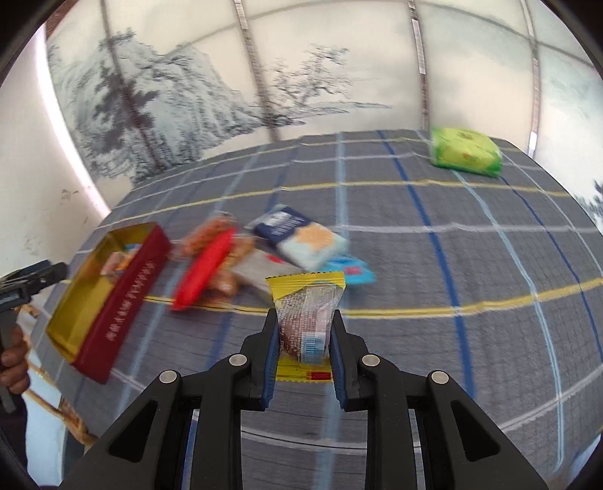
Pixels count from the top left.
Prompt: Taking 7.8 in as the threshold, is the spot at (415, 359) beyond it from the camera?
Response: Nope

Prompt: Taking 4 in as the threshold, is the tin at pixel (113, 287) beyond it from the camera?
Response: Yep

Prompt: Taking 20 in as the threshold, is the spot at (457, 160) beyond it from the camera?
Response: Nope

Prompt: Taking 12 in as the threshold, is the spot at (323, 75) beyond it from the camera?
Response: Yep

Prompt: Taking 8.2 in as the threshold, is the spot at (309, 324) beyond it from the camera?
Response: Nope

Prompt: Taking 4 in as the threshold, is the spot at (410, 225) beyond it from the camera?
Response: Yep

